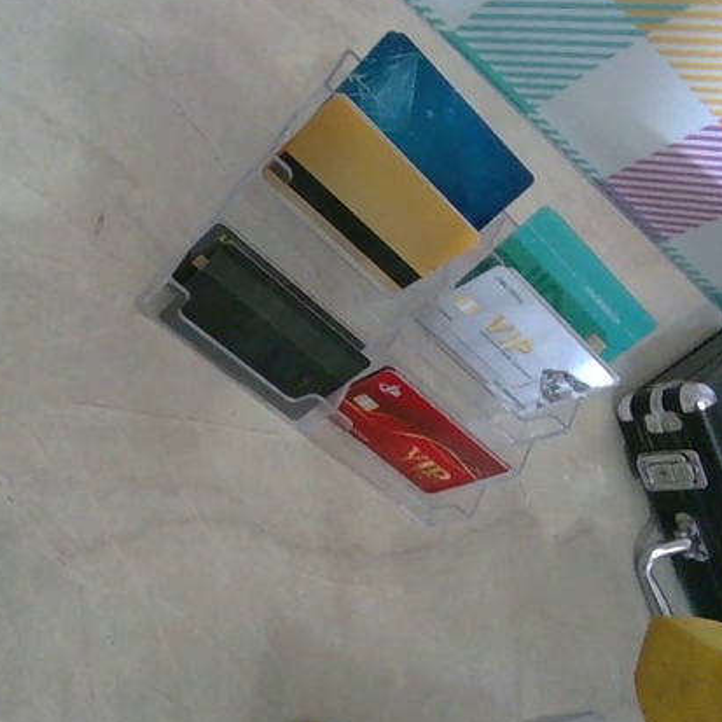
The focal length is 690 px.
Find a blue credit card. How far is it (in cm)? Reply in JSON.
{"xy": [394, 84], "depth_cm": 27.3}
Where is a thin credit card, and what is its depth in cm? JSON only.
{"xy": [394, 416], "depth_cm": 33.6}
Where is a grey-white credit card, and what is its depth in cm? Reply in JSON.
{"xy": [492, 320], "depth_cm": 32.0}
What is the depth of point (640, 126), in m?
0.496
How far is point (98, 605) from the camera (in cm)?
28.2
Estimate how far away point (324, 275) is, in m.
0.308
